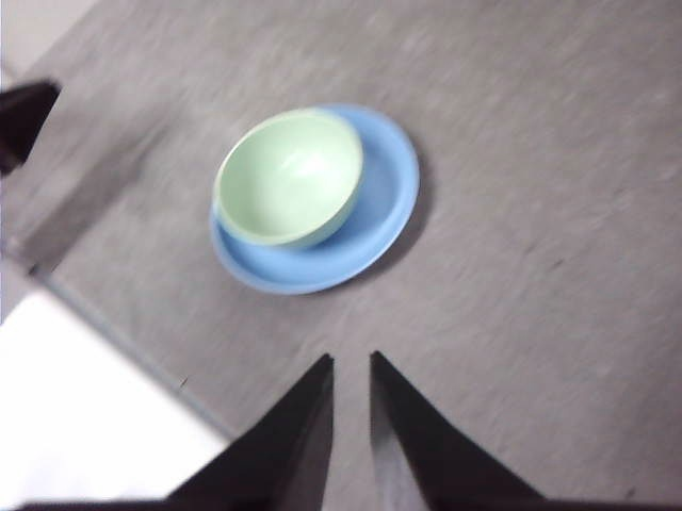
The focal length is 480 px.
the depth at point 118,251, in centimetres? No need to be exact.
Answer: approximately 51 cm
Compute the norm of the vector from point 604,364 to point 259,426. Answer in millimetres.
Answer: approximately 332 mm
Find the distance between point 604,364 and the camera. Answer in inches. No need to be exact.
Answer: approximately 14 in
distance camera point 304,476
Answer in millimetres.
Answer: approximately 84 mm
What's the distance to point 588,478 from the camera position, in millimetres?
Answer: approximately 319 mm
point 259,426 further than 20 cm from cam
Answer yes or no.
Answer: no
